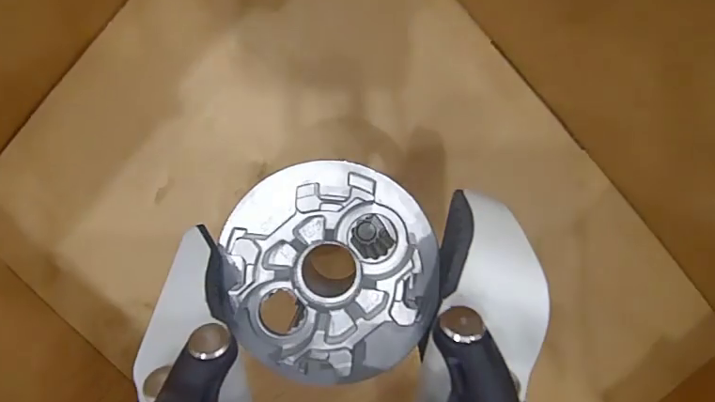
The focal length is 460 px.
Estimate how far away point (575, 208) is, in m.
0.184
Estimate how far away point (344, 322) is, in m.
0.116
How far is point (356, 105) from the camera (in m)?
0.182
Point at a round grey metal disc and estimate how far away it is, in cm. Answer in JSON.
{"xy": [348, 332], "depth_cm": 11.6}
